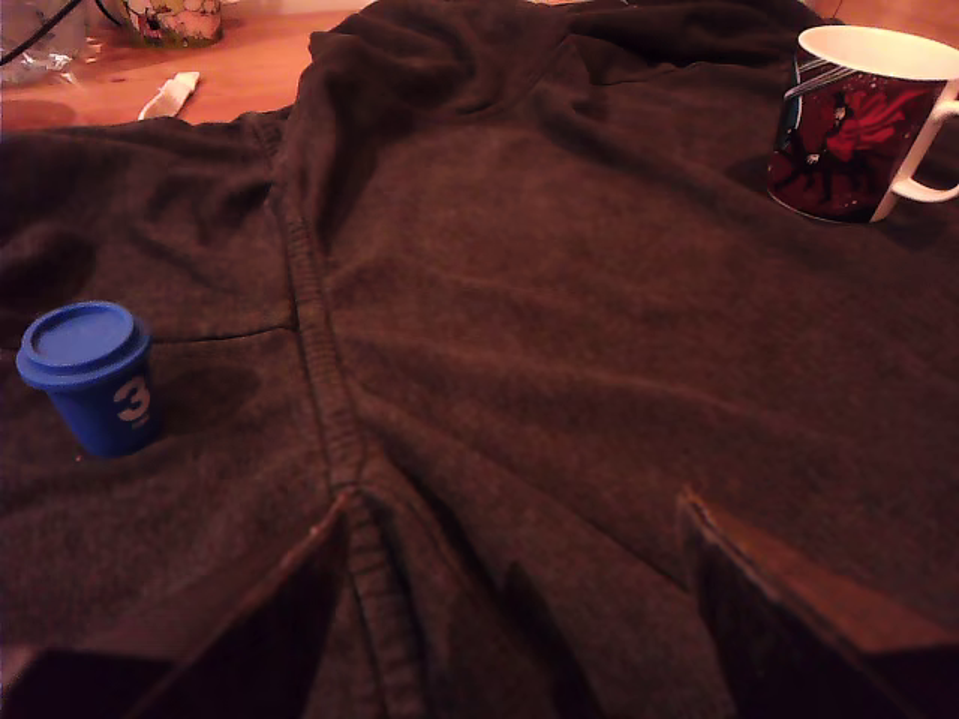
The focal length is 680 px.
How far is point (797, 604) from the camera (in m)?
0.08
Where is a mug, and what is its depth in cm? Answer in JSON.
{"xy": [856, 128], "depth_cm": 33.3}
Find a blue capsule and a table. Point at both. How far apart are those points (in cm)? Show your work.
Blue capsule: at (90, 375), depth ~ 19.6 cm
Table: at (240, 78), depth ~ 48.2 cm
Difference in the image plane ~ 21.1 cm
Depth difference = 48.2 - 19.6 = 28.6 cm
Straight-line distance = sqrt(difference in the image plane**2 + depth difference**2) = sqrt(21.1**2 + 28.6**2) = 35.5 cm
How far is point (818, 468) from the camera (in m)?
0.23
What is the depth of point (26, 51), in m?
0.45
